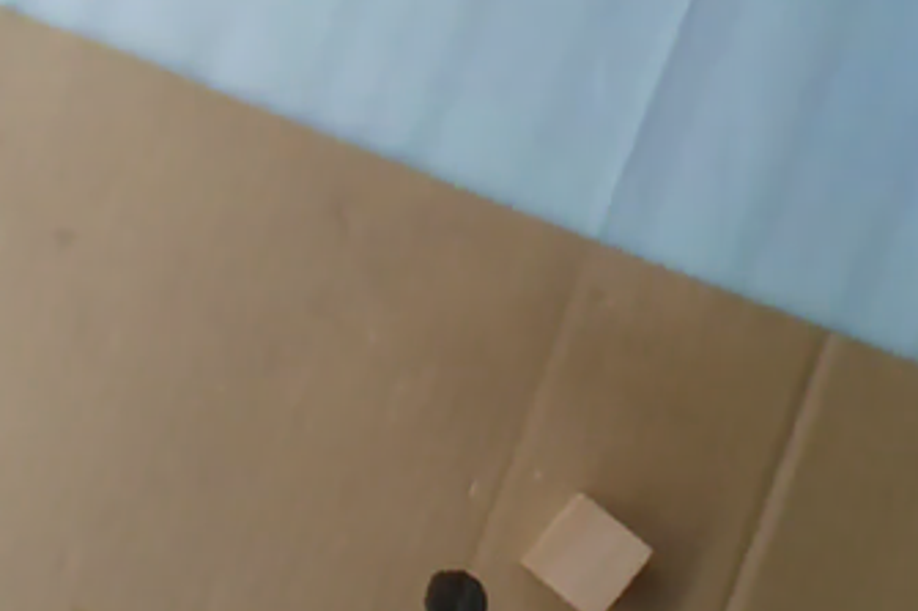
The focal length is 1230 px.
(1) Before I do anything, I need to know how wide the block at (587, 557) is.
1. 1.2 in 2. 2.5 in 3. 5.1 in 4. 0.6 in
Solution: 1. 1.2 in
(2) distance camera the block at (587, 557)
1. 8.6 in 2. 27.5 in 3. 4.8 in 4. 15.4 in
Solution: 4. 15.4 in
